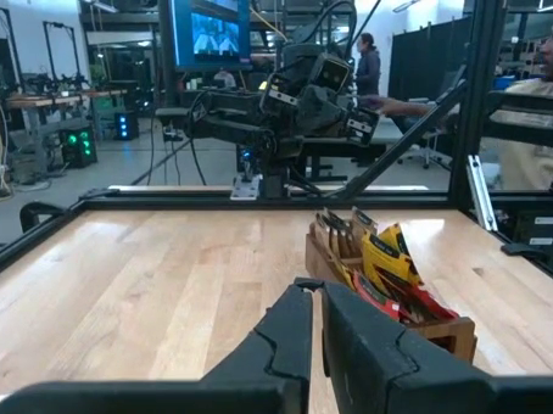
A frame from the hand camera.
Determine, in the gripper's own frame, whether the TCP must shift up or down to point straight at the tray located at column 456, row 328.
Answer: down
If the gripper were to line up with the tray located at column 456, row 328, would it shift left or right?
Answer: right
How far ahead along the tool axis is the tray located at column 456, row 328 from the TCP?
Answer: 6.5 inches
